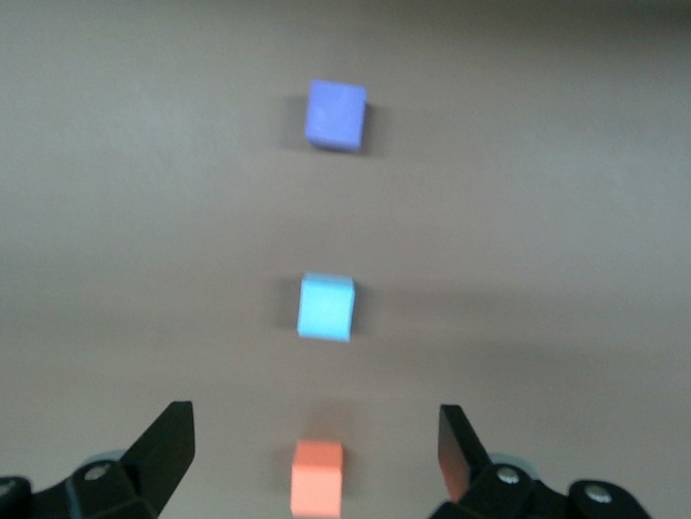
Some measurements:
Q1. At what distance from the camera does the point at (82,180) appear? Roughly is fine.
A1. 52 centimetres

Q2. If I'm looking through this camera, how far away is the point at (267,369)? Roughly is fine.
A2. 56 centimetres

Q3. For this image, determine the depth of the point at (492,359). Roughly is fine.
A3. 56 centimetres

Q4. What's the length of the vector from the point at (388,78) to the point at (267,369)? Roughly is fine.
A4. 40 centimetres

